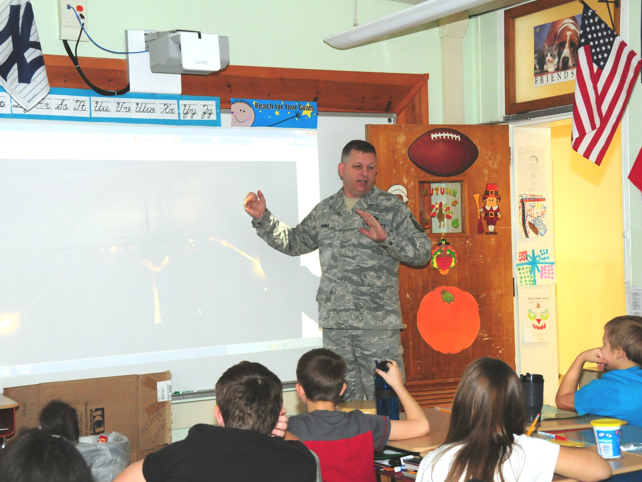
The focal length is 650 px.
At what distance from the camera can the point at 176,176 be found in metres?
3.76

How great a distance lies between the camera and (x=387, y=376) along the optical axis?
2296mm

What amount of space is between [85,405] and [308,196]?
1.78 m

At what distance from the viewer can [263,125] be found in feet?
13.1

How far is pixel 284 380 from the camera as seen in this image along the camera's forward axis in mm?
3994

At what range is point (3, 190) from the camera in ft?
11.1

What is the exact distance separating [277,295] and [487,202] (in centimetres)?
153

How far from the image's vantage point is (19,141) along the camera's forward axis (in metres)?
3.41

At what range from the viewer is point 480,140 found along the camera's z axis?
4.32m

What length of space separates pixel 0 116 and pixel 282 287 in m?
1.84

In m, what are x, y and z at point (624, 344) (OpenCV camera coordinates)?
(1.17, 0.40, 2.53)

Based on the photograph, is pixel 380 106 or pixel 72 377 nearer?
pixel 72 377

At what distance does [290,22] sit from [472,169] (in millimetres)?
1514

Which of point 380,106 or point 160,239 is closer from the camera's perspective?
point 160,239

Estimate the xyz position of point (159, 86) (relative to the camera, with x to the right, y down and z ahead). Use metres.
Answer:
(-0.92, -0.88, 3.68)

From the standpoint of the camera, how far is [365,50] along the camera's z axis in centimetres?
429

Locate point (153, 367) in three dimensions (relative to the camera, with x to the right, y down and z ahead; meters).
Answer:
(-0.96, 0.72, 3.66)

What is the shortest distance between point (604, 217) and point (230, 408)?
4897mm

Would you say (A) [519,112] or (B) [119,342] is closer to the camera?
(B) [119,342]

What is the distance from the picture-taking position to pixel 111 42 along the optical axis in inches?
142

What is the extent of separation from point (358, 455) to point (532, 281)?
2.85m
